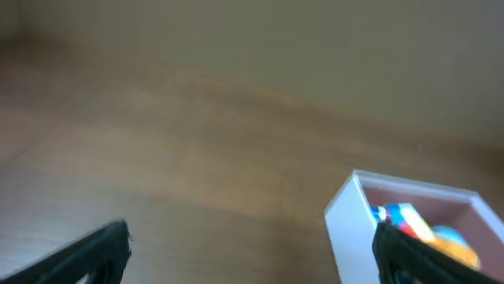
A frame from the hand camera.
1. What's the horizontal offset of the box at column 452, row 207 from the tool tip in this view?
right by 11.3 inches
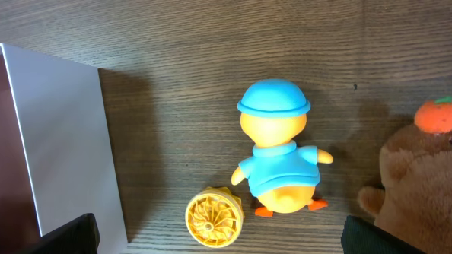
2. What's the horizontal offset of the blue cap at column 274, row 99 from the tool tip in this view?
right by 1.4 inches
